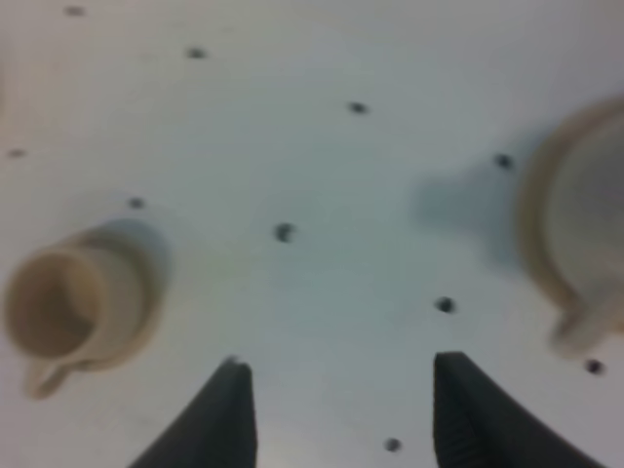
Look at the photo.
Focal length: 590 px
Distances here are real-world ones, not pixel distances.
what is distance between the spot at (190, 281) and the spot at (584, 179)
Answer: 0.188 m
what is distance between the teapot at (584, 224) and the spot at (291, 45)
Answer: 0.167 m
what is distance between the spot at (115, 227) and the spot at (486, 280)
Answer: 0.189 m
